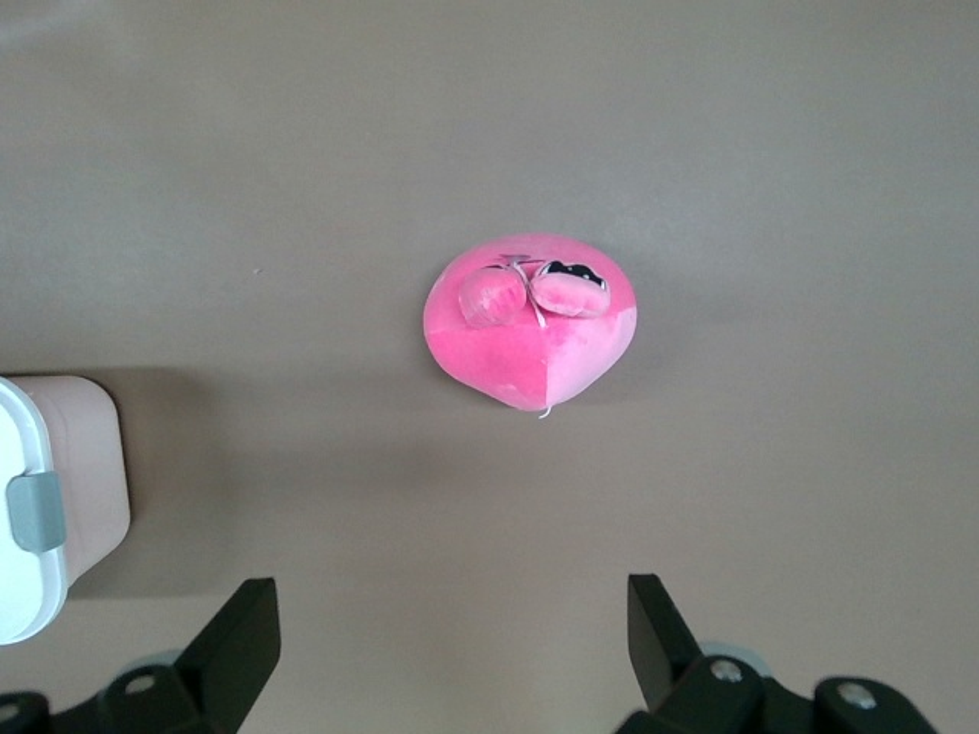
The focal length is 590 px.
**Hey, is the hand aimed at the hot-pink plush toy to within about 0.04 m?
a. No
b. Yes**
a

**Is the black-and-white spotted eye at [556, 266] inside 0.6 m of the manipulator's finger tips?
a. Yes
b. No**
a

**From the camera, how far is the hot-pink plush toy?
a. 0.441 m
b. 0.236 m
c. 0.826 m**
a

